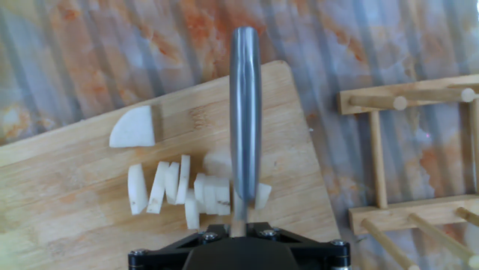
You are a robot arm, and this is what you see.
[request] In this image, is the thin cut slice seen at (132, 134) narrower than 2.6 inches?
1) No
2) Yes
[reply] 2
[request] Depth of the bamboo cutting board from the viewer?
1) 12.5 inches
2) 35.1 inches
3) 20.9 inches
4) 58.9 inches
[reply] 1
